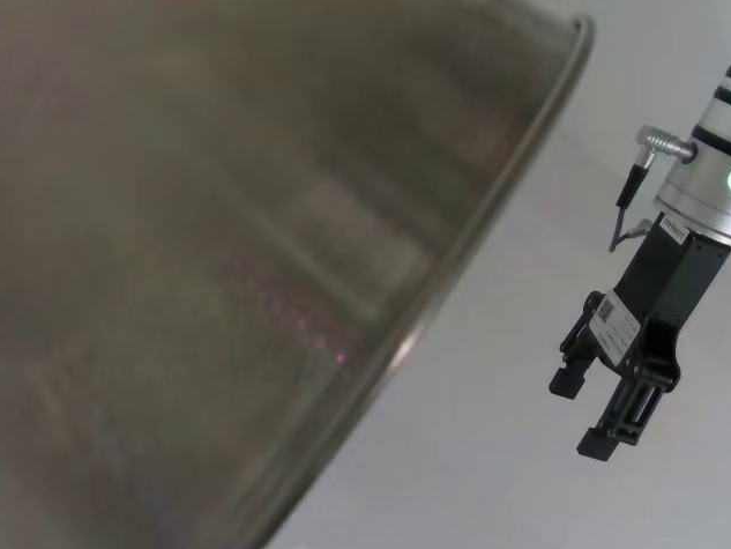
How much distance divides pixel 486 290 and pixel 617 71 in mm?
175

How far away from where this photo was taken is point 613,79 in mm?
482

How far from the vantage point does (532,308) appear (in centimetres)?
48.4

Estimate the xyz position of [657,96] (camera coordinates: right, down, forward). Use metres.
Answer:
(0.199, -0.121, 0.479)

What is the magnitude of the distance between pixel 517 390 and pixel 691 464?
4.93 inches

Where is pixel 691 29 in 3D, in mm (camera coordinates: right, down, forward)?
(221, -166, 476)

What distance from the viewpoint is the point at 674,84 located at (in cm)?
47.7

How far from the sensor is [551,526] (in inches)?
19.12

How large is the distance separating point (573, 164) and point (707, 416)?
0.194 meters

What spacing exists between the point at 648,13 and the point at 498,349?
25.1 centimetres

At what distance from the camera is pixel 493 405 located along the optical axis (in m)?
0.486

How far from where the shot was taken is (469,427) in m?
0.488

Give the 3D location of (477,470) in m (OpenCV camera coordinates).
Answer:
(0.078, 0.137, 0.488)

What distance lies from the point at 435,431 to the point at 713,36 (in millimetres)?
329

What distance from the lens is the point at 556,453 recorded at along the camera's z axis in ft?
1.586

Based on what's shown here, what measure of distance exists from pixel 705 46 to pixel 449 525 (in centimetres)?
37.1

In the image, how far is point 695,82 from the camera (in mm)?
476

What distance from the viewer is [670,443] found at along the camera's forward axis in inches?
18.89
